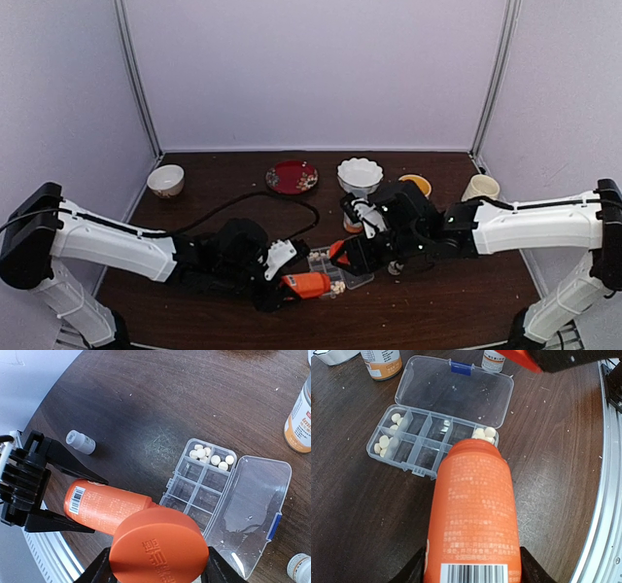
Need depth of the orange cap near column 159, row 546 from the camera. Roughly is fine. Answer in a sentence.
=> From the lens, the orange cap near column 159, row 546 is about 7 cm away.
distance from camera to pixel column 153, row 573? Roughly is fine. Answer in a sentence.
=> The camera is separated from pixel column 153, row 573 by 8 cm.
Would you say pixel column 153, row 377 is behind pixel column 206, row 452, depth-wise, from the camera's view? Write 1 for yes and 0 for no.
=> 1
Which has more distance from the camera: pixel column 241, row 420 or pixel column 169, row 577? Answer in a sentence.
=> When pixel column 169, row 577 and pixel column 241, row 420 are compared by camera distance, the farther is pixel column 241, row 420.
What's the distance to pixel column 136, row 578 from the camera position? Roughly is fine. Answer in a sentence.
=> Pixel column 136, row 578 has a depth from the camera of 8 cm.
